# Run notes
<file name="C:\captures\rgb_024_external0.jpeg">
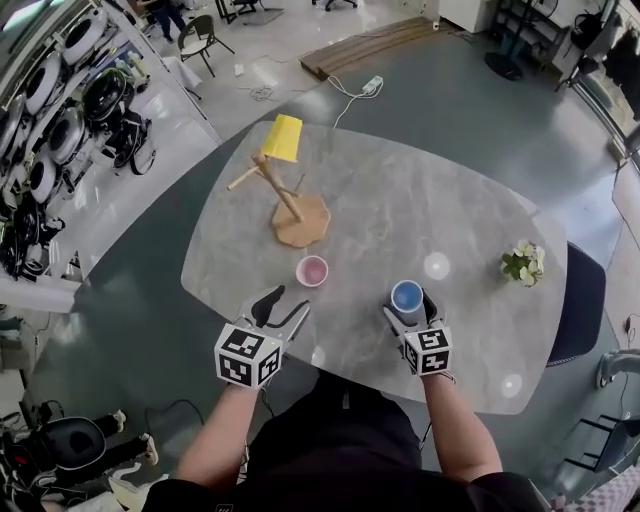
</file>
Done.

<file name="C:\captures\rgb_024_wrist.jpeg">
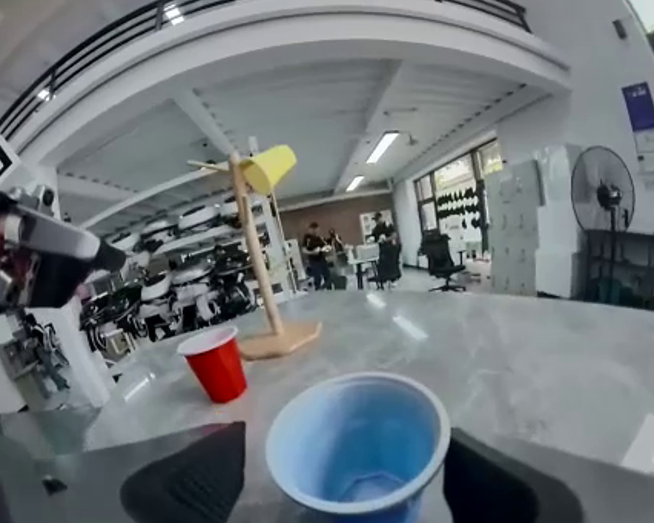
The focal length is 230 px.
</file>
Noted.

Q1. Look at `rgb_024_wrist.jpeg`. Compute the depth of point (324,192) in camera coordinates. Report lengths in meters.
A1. about 5.569 metres

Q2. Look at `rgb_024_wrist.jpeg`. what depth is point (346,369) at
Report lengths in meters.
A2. about 0.261 metres

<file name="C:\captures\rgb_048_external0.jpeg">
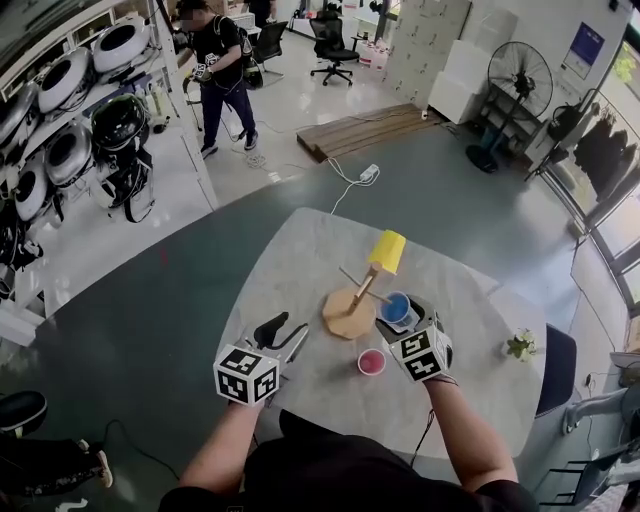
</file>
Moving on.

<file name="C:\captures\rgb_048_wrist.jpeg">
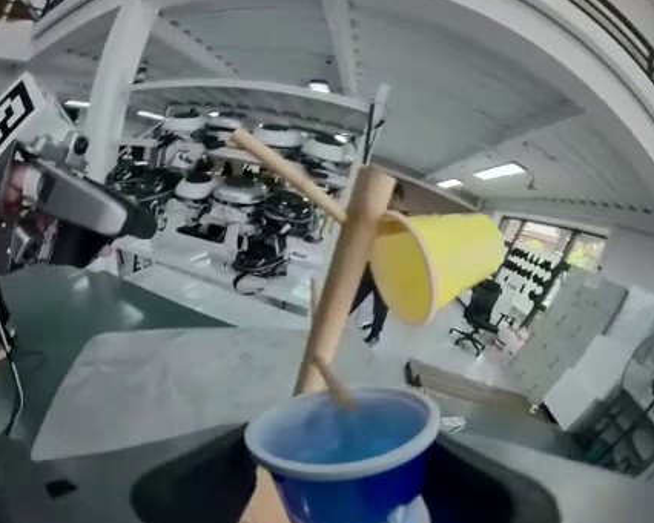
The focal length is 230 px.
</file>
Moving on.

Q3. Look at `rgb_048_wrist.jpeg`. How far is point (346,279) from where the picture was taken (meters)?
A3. about 0.128 metres

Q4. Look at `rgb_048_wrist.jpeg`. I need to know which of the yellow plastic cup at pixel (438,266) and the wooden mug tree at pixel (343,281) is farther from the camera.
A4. the wooden mug tree

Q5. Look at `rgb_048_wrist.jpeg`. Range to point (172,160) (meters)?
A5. about 1.384 metres

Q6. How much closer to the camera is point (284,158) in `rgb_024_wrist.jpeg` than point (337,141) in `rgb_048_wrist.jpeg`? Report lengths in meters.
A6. 0.941 metres

